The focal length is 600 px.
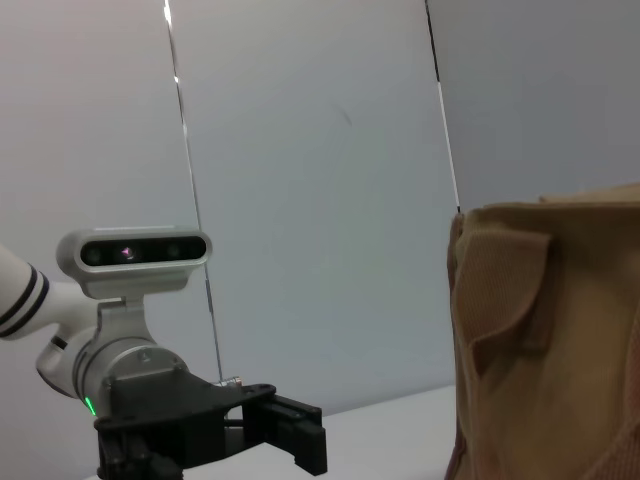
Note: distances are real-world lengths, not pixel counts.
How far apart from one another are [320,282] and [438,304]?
210 mm

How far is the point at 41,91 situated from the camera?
853 millimetres

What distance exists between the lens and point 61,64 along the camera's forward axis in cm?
86.2

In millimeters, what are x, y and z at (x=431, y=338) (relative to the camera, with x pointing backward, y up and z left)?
(-1010, -162, -174)

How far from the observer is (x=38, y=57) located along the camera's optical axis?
85.4cm

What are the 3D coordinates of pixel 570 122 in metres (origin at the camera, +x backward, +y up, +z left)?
(-0.789, 0.154, -0.315)

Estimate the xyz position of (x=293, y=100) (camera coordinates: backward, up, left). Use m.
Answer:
(-0.956, 0.223, 0.052)

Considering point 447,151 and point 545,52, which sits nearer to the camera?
point 545,52

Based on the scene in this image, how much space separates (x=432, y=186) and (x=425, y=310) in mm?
210

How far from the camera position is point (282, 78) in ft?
3.121

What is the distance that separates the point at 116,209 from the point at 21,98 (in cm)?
19.5

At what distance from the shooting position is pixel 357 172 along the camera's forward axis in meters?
0.987

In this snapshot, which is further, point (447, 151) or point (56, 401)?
point (447, 151)

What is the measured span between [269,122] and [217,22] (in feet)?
0.547

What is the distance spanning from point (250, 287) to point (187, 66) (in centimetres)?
34.4

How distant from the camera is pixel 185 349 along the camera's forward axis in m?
0.897

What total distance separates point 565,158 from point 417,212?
10.78 inches

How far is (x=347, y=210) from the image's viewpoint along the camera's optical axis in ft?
3.215

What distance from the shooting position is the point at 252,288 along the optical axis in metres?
0.925

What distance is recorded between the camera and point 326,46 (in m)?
0.974
